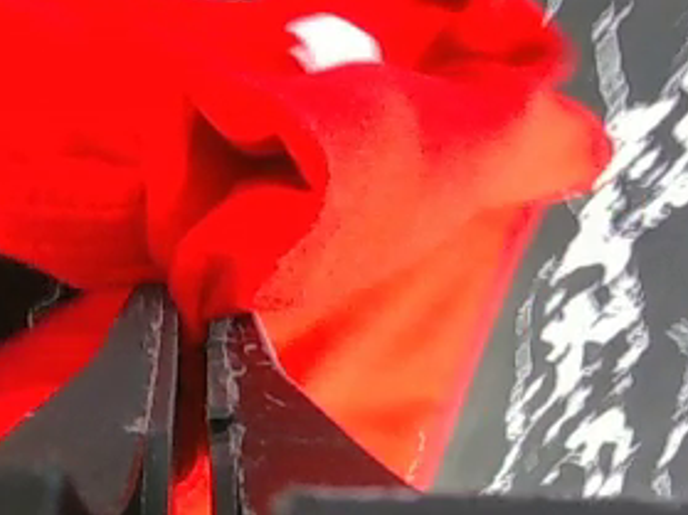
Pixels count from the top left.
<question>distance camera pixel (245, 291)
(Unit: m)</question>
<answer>0.126 m.</answer>
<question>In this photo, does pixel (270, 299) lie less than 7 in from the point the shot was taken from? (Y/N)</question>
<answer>Y.</answer>
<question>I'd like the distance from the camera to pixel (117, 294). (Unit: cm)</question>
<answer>13.9 cm.</answer>
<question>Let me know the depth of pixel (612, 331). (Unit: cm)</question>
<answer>40.9 cm.</answer>
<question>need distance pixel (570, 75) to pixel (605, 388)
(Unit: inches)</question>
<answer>5.3 in.</answer>
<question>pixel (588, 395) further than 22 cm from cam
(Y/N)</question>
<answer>Y.</answer>
